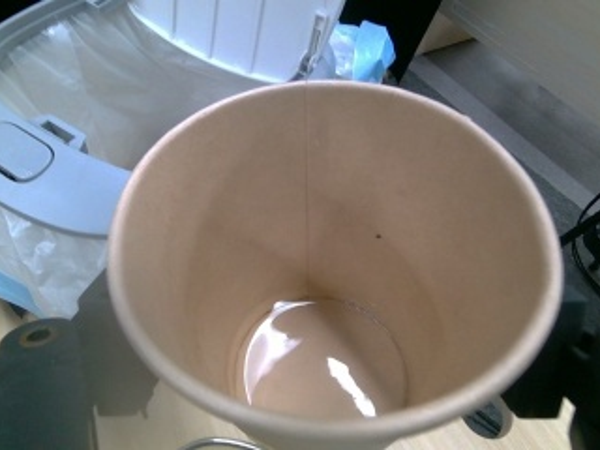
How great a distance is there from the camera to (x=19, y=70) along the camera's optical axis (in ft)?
0.779

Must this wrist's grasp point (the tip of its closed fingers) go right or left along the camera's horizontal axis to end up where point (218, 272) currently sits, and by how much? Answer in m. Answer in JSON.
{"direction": "left", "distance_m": 0.024}

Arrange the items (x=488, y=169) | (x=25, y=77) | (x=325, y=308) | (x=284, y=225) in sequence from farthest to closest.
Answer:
(x=25, y=77), (x=325, y=308), (x=284, y=225), (x=488, y=169)

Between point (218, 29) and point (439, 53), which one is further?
point (439, 53)

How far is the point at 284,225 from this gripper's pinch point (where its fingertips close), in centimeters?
1.7

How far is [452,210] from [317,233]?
5.1cm

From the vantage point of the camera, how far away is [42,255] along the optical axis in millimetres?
172

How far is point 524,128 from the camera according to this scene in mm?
1655

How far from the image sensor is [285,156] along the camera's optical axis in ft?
0.337

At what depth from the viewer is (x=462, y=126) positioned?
0.082 metres

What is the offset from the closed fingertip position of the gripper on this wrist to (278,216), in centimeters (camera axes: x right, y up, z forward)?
(-0.8, 0.9, 0.9)

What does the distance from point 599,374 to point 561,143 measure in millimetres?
1868

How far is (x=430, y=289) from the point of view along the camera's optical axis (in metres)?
0.110

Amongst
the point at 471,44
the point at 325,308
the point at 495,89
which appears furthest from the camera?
the point at 471,44

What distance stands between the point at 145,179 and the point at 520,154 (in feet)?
5.700

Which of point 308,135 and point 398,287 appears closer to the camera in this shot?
point 308,135

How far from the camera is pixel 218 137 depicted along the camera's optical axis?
3.46 inches

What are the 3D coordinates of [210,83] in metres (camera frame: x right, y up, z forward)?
(-0.072, 0.113, 0.321)

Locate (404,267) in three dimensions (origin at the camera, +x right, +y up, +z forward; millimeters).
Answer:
(30, -12, 121)

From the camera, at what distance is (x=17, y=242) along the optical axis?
6.66 inches

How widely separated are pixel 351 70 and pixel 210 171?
0.169 meters

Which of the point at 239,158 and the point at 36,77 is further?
the point at 36,77

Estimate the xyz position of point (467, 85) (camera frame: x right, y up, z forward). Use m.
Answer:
(0.709, 0.594, 1.773)

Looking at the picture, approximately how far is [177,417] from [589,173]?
5.628ft

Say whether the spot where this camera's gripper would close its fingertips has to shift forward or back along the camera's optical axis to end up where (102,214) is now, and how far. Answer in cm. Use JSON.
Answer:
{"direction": "forward", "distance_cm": 5.0}

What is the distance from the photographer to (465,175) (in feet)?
0.280

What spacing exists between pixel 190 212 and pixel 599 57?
1.550 m
